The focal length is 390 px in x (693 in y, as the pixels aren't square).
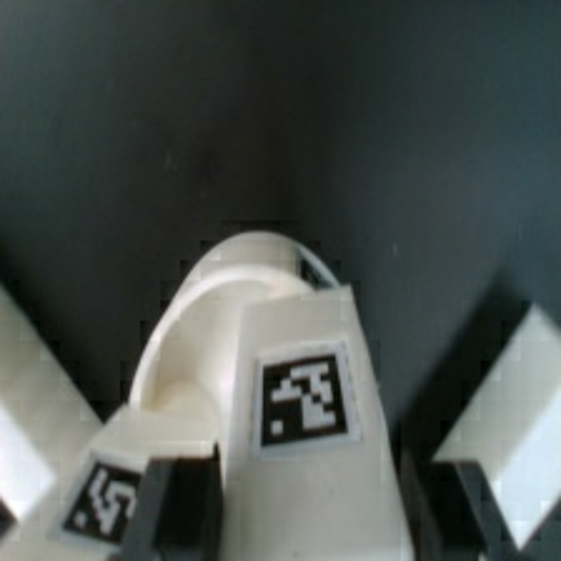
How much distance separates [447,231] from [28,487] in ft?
0.576

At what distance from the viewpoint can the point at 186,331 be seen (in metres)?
0.171

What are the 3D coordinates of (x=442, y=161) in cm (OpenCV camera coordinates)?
(6.3, -2.6, 15.8)

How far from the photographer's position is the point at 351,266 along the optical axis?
16.6cm

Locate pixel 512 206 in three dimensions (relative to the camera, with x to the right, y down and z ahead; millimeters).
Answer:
(91, -16, 160)

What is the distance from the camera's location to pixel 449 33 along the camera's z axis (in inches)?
5.90

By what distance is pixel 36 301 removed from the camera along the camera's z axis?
173 mm

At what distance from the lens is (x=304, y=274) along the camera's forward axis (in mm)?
162

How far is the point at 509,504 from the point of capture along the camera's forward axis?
5.77 inches

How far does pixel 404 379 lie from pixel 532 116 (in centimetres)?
7.7

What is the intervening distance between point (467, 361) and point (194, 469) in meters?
0.133

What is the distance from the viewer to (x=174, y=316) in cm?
15.5

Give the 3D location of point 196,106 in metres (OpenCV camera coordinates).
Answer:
(-0.035, -0.038, 0.157)

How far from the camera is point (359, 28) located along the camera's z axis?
0.494 feet

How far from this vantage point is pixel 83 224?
0.167 metres

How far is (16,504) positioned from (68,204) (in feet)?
0.230

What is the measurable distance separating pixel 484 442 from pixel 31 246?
0.630ft

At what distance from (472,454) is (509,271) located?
1.78 inches
